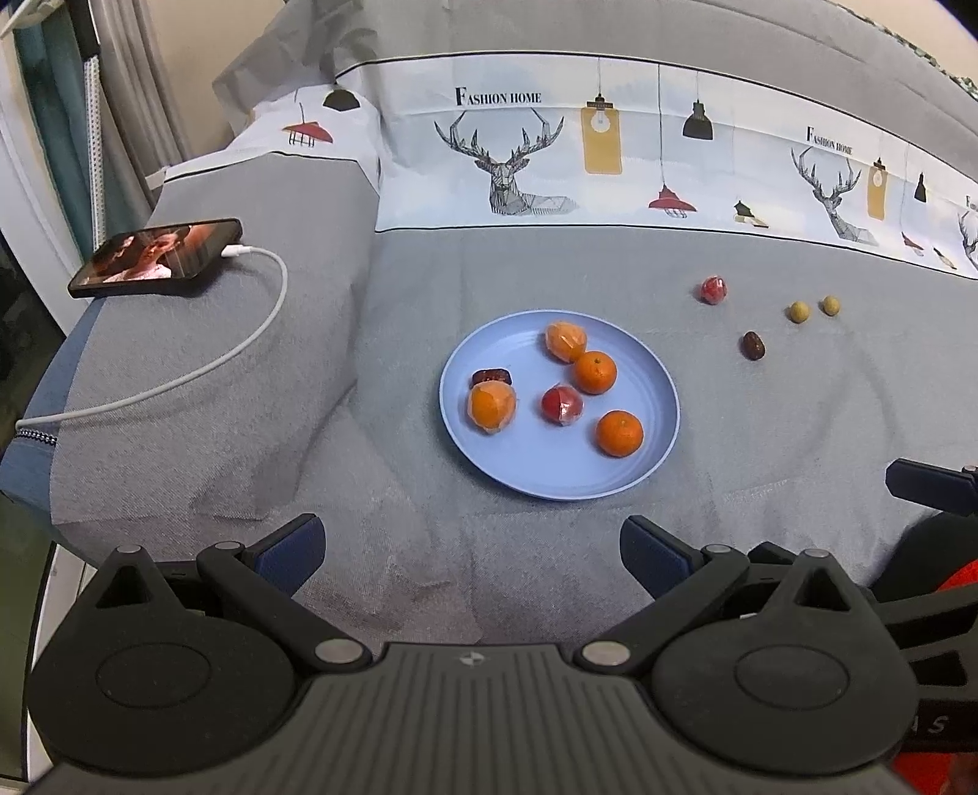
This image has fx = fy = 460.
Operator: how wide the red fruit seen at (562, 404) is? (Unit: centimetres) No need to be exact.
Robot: 3 centimetres
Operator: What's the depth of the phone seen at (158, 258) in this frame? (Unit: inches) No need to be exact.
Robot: 10 inches
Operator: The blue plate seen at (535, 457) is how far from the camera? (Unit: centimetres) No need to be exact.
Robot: 35 centimetres
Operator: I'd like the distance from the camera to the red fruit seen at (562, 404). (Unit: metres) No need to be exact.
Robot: 0.35 metres
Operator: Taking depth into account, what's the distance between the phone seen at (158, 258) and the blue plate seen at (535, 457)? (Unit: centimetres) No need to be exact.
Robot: 32 centimetres
